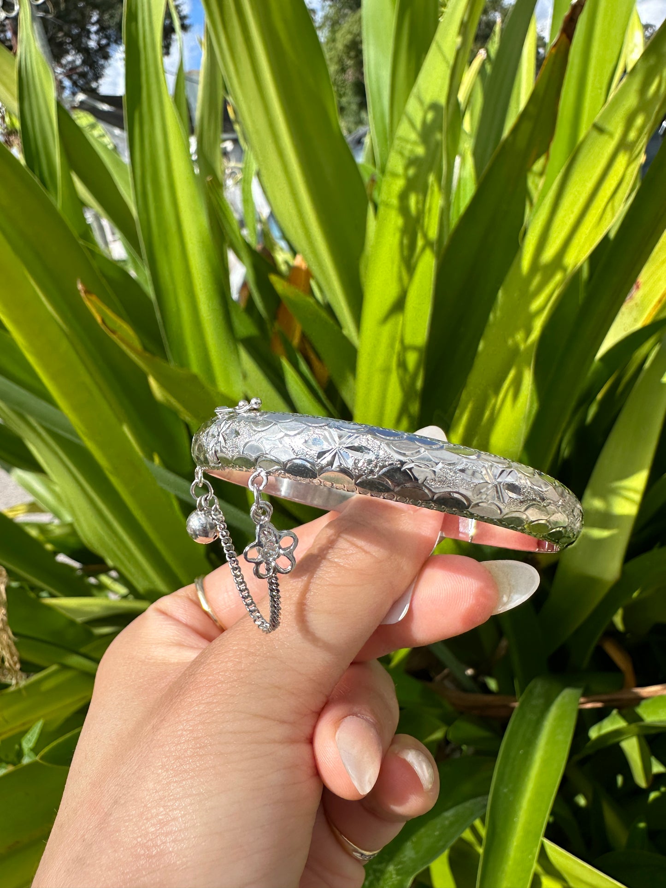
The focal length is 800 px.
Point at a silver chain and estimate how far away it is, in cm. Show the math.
Pixel: (259, 544)
Edge pixels: (199, 466), (279, 624)
Size in the image = sqrt((279 - 199)**2 + (624 - 466)**2) = 177 px
Real size ~ 2.8 cm
Distance from the camera = focal length * real size / size in the image = 800 * 2.8 / 177 = 12.7 cm
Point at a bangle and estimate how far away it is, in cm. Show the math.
Pixel: (386, 473)
Edge pixels: (197, 432), (581, 515)
Size in the image = sqrt((581 - 197)**2 + (515 - 432)**2) = 393 px
Real size ~ 6.4 cm
Distance from the camera = focal length * real size / size in the image = 800 * 6.4 / 393 = 13.0 cm
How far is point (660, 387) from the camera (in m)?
0.15
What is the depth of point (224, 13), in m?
0.17
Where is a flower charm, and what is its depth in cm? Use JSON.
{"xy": [271, 550], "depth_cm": 12.6}
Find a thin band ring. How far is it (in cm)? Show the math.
Pixel: (206, 602)
Edge pixels: (195, 579), (220, 632)
Size in the image = sqrt((220 - 195)**2 + (632 - 579)**2) = 59 px
Real size ~ 1.1 cm
Distance from the camera = focal length * real size / size in the image = 800 * 1.1 / 59 = 14.9 cm
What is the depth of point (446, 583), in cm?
13.7
